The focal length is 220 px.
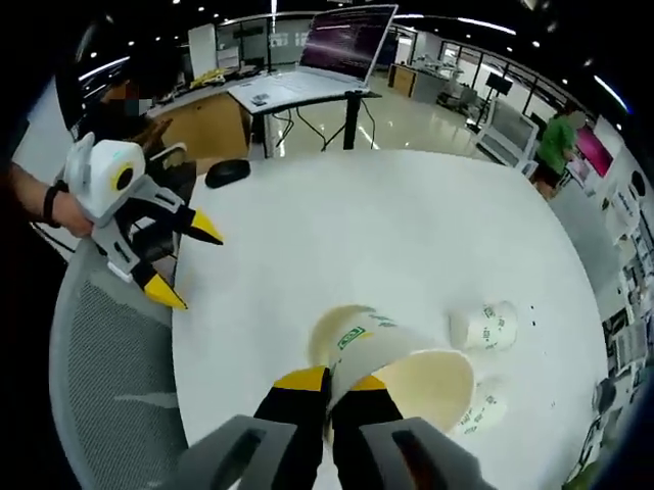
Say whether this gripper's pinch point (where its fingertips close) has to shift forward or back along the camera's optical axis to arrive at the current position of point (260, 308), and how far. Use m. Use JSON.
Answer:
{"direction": "forward", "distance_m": 0.134}

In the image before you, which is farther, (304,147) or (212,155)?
(304,147)

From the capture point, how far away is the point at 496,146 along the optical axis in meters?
1.112

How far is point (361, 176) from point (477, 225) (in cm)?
27.4

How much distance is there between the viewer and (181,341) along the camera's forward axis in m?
0.226

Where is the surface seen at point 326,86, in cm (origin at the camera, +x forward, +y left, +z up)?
(36.0, 0.3, 39.1)

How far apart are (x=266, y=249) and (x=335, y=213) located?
0.426 ft

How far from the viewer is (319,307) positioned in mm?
267

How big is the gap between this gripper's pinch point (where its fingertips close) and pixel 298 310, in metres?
0.144

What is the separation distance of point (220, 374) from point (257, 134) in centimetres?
222.9

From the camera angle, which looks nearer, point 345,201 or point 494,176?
point 345,201

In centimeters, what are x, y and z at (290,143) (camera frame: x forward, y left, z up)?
(181.2, 35.5, 113.3)

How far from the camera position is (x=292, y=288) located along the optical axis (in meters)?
0.280

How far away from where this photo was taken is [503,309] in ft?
0.685

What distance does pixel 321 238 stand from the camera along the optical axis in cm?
32.5

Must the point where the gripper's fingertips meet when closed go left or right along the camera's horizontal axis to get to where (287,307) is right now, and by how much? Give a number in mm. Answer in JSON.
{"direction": "left", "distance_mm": 62}

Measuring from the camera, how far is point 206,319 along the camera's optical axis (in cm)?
24.7

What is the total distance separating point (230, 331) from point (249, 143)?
205.3 centimetres

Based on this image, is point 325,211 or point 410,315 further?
point 325,211

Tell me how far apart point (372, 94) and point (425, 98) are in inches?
179.10

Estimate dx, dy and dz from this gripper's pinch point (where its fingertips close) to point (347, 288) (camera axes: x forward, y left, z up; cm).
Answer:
(15.7, -1.5, 2.0)

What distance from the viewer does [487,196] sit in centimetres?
44.1

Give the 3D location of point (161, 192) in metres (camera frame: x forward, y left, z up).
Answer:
(0.182, 0.189, 0.079)

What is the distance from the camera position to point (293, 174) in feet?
1.342

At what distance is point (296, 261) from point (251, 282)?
0.069 metres

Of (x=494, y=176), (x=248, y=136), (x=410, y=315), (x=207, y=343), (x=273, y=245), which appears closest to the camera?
(x=207, y=343)

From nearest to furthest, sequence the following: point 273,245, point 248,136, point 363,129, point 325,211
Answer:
point 273,245
point 325,211
point 248,136
point 363,129
